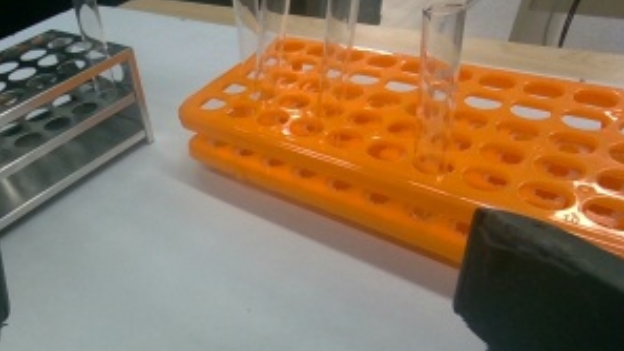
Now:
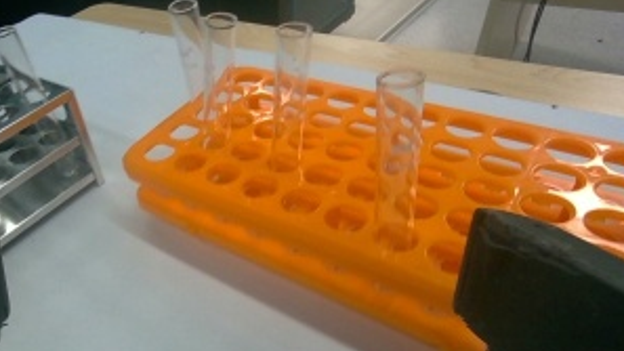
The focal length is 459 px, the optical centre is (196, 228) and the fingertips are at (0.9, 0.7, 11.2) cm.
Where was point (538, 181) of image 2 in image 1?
[566, 122]
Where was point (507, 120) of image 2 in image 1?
[537, 76]
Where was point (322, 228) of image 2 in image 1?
[365, 158]
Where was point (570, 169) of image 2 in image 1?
[596, 112]
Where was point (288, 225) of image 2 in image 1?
[333, 157]
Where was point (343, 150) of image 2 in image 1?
[383, 100]
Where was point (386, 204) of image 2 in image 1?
[424, 139]
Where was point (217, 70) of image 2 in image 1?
[267, 37]
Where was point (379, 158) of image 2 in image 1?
[417, 105]
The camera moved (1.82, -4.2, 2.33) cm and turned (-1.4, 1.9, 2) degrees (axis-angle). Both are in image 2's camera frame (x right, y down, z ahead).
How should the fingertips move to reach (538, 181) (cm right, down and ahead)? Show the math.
Same point in image 1: (566, 122)
Lens distortion: small
With the camera's turn undone = (566, 122) rotated by (1.4, -1.9, -2) degrees = (540, 101)
Disparity in y = 101 - 181 = -80 px
Pixels from centre = 101 - 228 = -127 px
Depth = (focal length × move down - pixels from centre × move ahead) / disparity = (459 × (-4.2) - (-127) × 2.33) / (-80) = (-1927.8 - (-295.91)) / (-80) = -1631.89 / (-80) = 20.4 cm
Right of the camera ≈ 15.4 cm
Down from the camera ≈ -2.1 cm
From the fingertips = (right, down, depth) - fingertips = (15.4, -2.1, 20.4) - (0.9, 0.7, 11.2) = (14.5, -2.8, 9.2) cm
Between the fingers? no
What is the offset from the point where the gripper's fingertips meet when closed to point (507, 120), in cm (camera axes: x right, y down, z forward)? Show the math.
Same point in image 1: (537, 76)
Lens distortion: small
With the camera's turn undone = (537, 76) rotated by (1.4, -1.9, -2) degrees = (511, 56)
Disparity in y = 56 - 120 = -64 px
Pixels from centre = 56 - 228 = -172 px
Depth = (focal length × move down - pixels from centre × move ahead) / disparity = (459 × (-4.2) - (-172) × 2.33) / (-64) = (-1927.8 - (-400.76)) / (-64) = -1527.04 / (-64) = 23.9 cm
Right of the camera ≈ 16.4 cm
Down from the camera ≈ -5.7 cm
From the fingertips = (right, down, depth) - fingertips = (16.4, -5.7, 23.9) - (0.9, 0.7, 11.2) = (15.5, -6.4, 12.7) cm
Between the fingers? no
